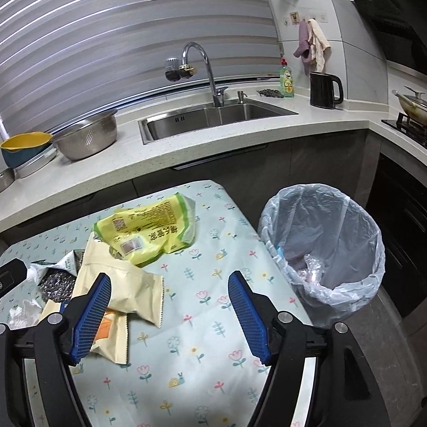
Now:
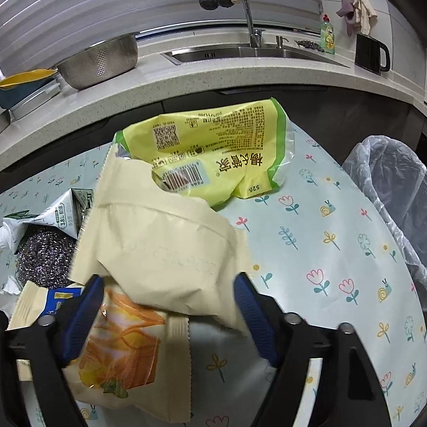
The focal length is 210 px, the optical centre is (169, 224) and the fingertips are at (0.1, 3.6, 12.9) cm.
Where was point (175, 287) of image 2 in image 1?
[117, 297]
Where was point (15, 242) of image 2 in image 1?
[39, 278]
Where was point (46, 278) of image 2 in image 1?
[59, 297]
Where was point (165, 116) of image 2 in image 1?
[117, 214]
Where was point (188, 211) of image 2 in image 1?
[123, 266]
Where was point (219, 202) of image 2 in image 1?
[151, 258]
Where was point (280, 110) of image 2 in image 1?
[181, 200]
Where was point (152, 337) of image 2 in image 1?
[108, 319]
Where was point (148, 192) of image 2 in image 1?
[107, 258]
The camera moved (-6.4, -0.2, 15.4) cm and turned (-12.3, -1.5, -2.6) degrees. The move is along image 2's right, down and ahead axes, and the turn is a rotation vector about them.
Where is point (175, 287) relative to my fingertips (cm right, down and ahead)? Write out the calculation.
Match in image 1: (117, 297)
Lens distortion: too large to triangulate
Depth ≈ 10.1 cm
Right of the camera ≈ 0.3 cm
Down from the camera ≈ 3.2 cm
Offset = (right, down, depth) - fingertips = (0.3, 3.2, 10.1) - (0.1, 3.6, 12.9) = (0.2, -0.4, -2.8) cm
Between the fingers? maybe
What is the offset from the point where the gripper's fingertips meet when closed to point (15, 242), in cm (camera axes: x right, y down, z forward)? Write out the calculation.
Match in image 1: (39, 278)
Lens distortion: too large to triangulate
Depth ≈ 17.3 cm
Right of the camera ≈ -15.9 cm
Down from the camera ≈ 1.9 cm
Offset = (right, down, depth) - fingertips = (-15.9, 1.9, 17.3) - (0.1, 3.6, 12.9) = (-16.0, -1.7, 4.4) cm
Between the fingers? no
